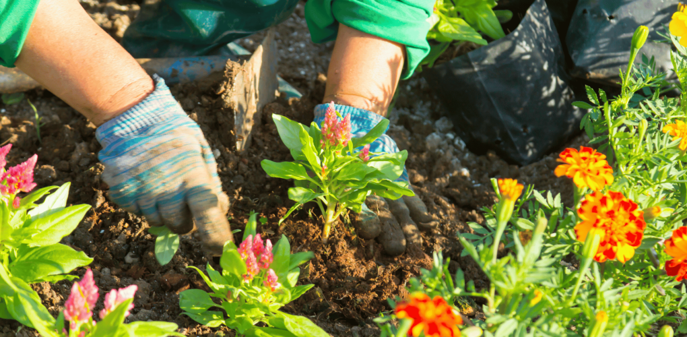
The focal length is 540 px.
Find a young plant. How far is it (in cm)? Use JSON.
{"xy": [336, 166], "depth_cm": 57.3}
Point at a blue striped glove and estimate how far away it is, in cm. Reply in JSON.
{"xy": [164, 168], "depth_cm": 61.3}
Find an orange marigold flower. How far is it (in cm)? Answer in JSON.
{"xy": [612, 225], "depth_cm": 41.4}
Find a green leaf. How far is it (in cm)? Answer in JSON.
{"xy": [46, 261], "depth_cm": 49.3}
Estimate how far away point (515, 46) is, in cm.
89.2
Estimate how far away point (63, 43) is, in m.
0.609
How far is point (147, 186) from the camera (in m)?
0.612
